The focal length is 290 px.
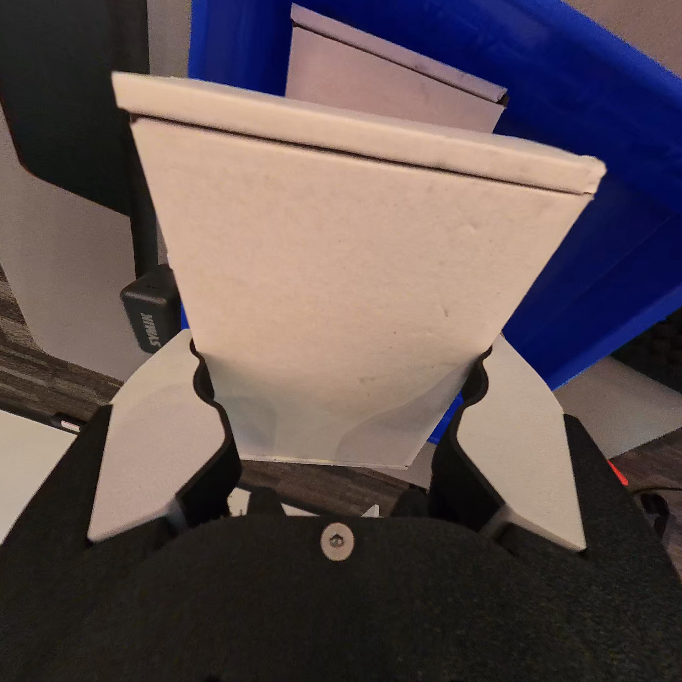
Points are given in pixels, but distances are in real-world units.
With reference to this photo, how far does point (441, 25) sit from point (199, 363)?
0.161 m

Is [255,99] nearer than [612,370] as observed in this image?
Yes

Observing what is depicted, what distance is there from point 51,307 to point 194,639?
46.5cm

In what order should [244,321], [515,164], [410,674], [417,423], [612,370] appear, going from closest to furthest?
[410,674] < [515,164] < [244,321] < [417,423] < [612,370]

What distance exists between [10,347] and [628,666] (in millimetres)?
2647

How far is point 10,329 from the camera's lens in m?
1.613

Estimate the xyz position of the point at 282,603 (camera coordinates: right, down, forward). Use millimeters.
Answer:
(-9, 39, 42)

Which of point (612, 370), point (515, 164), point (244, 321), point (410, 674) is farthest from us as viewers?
point (612, 370)

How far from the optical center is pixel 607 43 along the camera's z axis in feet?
0.289

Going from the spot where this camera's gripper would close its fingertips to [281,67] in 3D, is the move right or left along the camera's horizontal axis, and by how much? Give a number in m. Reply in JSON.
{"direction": "left", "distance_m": 0.032}

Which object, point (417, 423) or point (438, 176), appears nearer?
point (438, 176)

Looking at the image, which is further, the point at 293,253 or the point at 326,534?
the point at 293,253

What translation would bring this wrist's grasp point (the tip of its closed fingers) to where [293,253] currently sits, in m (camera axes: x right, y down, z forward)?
(-0.012, -0.015, -0.067)

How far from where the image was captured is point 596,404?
1.021 ft

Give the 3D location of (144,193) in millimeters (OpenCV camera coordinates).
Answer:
(-167, -126, 244)

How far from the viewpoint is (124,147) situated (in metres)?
0.223

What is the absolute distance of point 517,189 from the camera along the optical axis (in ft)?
0.214

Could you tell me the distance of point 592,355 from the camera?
0.218 m

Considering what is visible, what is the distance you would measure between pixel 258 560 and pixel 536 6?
160mm

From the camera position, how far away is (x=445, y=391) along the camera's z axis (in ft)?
0.379

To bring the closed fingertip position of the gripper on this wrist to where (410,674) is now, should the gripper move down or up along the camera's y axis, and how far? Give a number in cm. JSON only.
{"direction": "down", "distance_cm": 5.1}

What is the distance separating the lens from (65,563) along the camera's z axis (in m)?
0.049

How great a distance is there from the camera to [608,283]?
0.221 meters

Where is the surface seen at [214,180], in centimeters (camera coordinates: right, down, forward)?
(-2.9, -3.6, 6.5)

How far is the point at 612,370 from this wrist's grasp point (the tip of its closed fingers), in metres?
0.303

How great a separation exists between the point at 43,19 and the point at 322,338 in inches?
11.39

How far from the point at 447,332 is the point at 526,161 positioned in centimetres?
4.9
